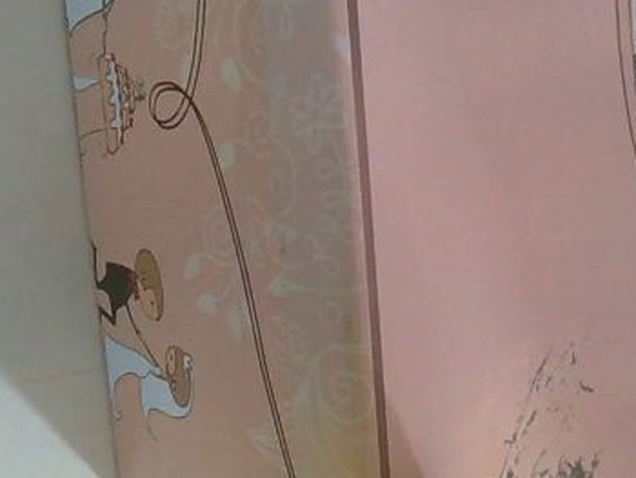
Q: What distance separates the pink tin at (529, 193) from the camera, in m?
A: That's 0.102 m.
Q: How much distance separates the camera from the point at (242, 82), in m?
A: Close to 0.094 m.
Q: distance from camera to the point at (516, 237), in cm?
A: I'd say 10.1 cm.
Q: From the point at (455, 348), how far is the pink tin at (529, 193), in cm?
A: I'd say 2.6 cm.
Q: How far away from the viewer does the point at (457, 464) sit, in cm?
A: Depth: 9.2 cm.
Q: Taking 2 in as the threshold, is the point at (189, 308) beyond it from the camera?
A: Yes
